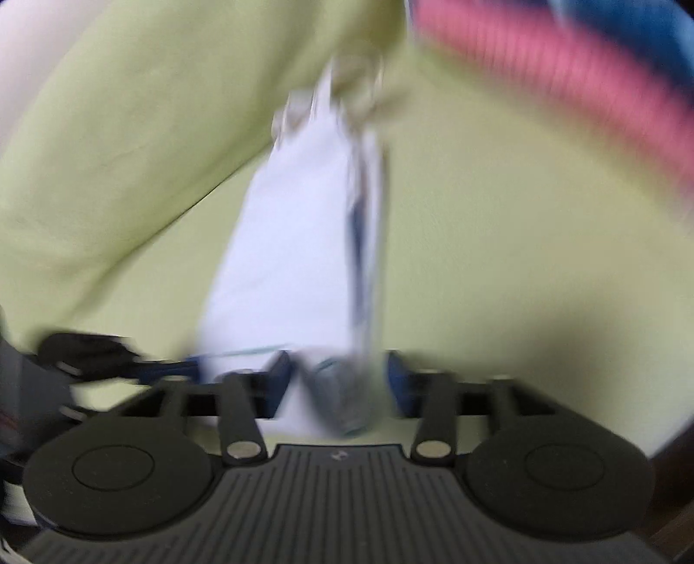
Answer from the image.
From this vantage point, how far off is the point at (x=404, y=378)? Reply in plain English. About 9.7 cm.
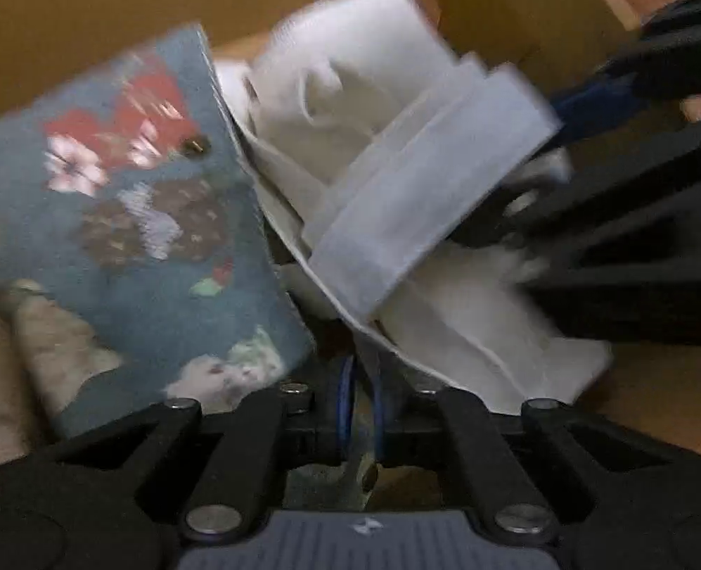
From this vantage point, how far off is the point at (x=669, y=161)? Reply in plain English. About 7.0 cm.
